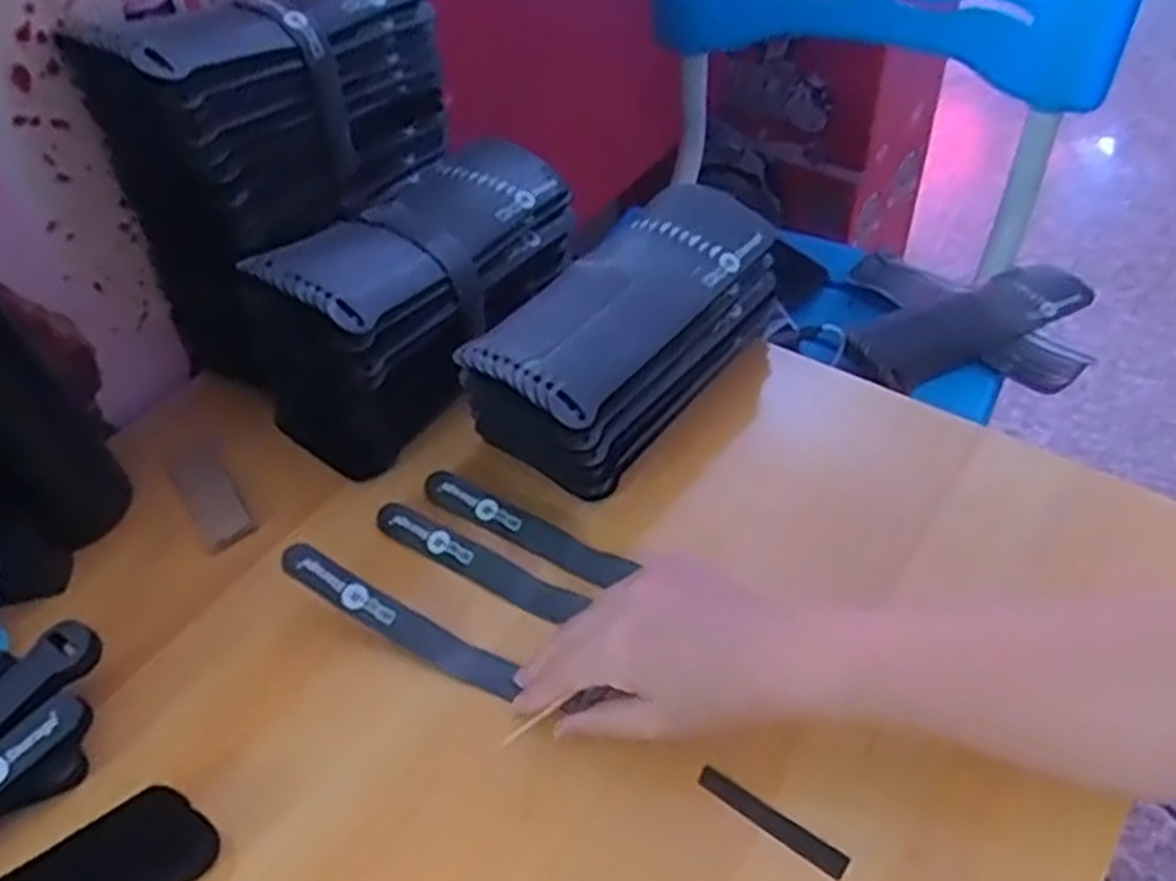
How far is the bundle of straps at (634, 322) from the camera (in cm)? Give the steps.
Endpoints: (742, 205), (507, 453)
Physical span ≈ 20.6 cm
Span in the image = √((742 - 507)² + (453 - 205)²) = 342 px
Focal length ≈ 900 px
Depth = focal length × physical span / span in the image = 900 × 20.6 / 342 = 54.2 cm
